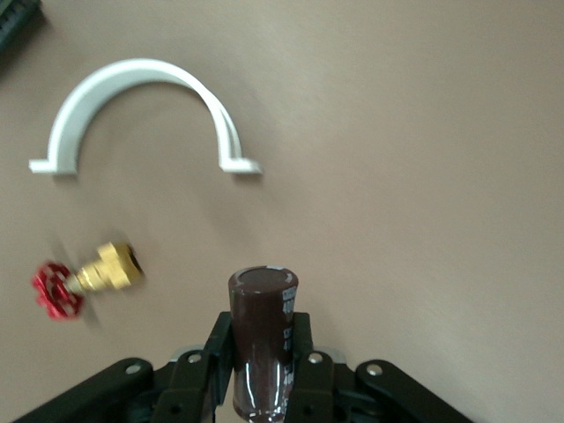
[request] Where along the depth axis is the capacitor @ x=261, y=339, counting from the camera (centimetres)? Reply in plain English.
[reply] Estimated at 13.4 cm.
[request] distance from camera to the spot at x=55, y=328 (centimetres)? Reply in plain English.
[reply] Looks like 31.6 cm.
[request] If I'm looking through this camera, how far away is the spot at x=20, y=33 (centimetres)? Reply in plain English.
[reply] Estimated at 31.7 cm.
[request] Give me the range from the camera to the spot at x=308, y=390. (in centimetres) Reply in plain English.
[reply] I'd say 9.4 cm.
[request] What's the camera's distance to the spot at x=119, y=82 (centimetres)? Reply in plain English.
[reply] Roughly 29.5 cm.
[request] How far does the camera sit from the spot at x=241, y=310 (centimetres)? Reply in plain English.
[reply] Roughly 13.4 cm from the viewpoint.
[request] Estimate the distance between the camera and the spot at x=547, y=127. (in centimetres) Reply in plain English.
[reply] The camera is 25.8 cm from the spot at x=547, y=127.
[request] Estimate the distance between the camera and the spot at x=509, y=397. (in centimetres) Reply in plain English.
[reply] It's roughly 26.4 cm from the lens.
